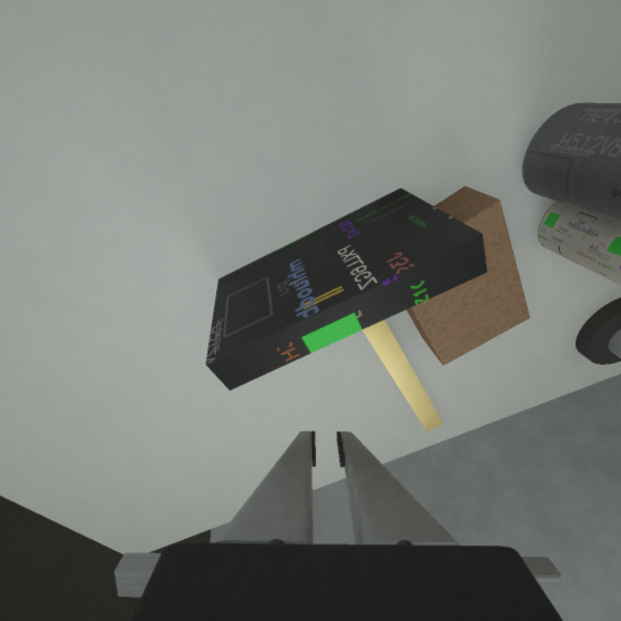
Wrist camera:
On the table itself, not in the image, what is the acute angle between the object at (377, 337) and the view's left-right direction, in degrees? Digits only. 60
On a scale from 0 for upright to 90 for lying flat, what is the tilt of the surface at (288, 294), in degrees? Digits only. 0
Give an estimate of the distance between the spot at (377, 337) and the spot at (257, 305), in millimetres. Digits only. 157
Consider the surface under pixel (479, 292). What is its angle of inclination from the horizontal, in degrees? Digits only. 0
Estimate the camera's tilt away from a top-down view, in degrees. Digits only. 34
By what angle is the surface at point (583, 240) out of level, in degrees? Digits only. 90
